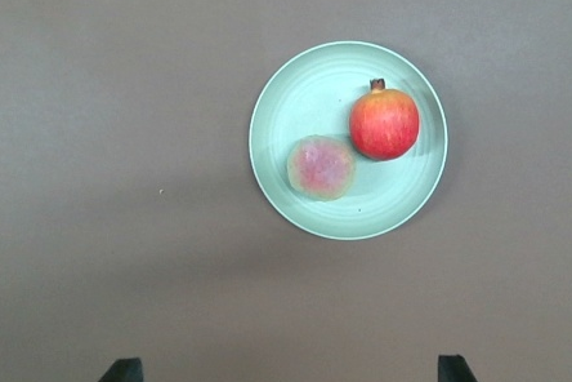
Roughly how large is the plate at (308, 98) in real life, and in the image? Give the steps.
Real size ~ 22.7 cm
Edge pixels: (348, 41), (348, 239)
Size in pixels = 239 - 41 = 198 px
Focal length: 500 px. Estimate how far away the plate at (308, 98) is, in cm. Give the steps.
Distance from the camera = focal length * real size / size in pixels = 500 * 22.7 / 198 = 57.3 cm
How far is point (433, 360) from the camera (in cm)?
61.6
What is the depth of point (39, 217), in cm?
63.2
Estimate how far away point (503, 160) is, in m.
0.579
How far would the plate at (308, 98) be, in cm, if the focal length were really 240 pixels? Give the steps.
Distance from the camera = focal length * real size / size in pixels = 240 * 22.7 / 198 = 27.5 cm
